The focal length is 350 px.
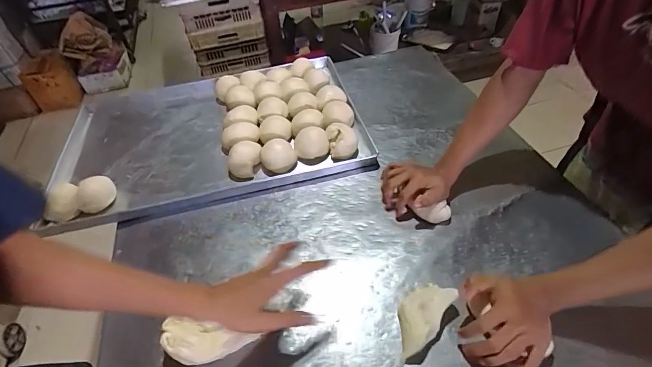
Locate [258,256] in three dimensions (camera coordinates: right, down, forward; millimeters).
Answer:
(-123, 133, 646)

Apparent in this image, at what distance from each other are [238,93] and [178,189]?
303 millimetres

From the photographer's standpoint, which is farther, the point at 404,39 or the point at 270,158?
the point at 404,39

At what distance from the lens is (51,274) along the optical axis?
38.4 centimetres

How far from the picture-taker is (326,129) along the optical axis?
0.799 m

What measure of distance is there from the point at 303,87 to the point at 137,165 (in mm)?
449

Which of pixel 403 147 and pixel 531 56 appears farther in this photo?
pixel 403 147

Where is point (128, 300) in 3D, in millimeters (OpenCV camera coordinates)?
(-227, 135, 405)

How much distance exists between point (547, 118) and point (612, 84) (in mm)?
1301

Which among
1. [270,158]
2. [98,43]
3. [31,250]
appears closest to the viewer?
[31,250]

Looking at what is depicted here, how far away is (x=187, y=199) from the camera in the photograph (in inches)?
28.21

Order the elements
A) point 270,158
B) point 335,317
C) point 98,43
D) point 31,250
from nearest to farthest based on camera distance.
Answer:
point 31,250 → point 335,317 → point 270,158 → point 98,43

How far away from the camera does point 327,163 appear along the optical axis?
31.09 inches

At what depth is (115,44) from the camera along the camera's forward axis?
7.179 feet

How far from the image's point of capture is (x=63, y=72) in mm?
2127

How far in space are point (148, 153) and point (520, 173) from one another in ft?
2.847

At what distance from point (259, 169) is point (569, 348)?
614mm

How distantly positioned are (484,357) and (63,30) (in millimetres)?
2746

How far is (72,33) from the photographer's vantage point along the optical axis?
2.177 metres

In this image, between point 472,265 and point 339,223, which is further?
point 339,223

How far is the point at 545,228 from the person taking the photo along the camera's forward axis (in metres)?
0.631

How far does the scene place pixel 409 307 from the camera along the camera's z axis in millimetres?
525

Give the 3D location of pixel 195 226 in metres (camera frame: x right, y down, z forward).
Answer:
(-0.255, 0.083, 0.686)
